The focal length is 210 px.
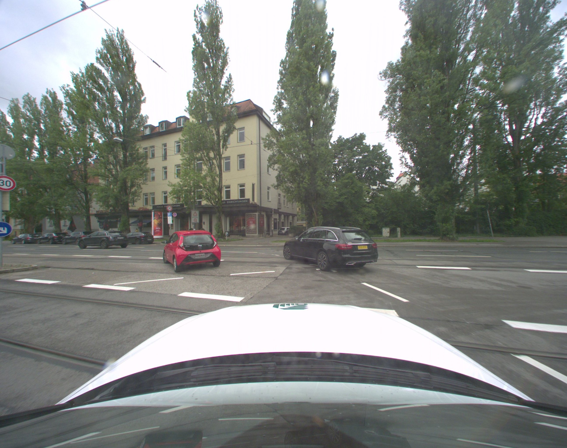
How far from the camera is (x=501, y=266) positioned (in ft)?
23.5

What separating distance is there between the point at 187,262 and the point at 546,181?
102 ft

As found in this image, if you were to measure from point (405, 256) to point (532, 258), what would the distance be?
4.63 meters

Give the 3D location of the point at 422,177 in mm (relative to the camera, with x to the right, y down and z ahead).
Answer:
(11743, -3846, 18497)

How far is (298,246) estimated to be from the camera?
8.91 meters

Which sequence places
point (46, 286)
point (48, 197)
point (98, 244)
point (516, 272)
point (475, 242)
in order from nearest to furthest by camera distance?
1. point (46, 286)
2. point (516, 272)
3. point (475, 242)
4. point (98, 244)
5. point (48, 197)

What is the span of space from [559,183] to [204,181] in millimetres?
40071

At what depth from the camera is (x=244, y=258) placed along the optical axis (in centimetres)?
1029

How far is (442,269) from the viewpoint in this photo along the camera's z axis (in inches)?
278

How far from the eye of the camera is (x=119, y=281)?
6.27m

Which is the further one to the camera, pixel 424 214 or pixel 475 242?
pixel 424 214

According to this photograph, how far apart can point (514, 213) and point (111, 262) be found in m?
33.2

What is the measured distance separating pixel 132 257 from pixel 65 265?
8.45ft

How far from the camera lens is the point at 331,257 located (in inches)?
269

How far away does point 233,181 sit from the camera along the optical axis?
31919mm

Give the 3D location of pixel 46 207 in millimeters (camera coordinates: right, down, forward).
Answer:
(-39912, -2497, 35089)

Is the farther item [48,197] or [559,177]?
[48,197]

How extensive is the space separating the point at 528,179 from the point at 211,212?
36464 millimetres

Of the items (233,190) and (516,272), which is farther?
(233,190)

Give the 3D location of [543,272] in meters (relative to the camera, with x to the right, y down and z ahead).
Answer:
(7.54, 1.44, 6.25)

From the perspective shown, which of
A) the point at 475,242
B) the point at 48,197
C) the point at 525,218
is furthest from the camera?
the point at 48,197

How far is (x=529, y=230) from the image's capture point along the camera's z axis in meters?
20.4

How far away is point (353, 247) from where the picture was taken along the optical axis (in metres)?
6.22
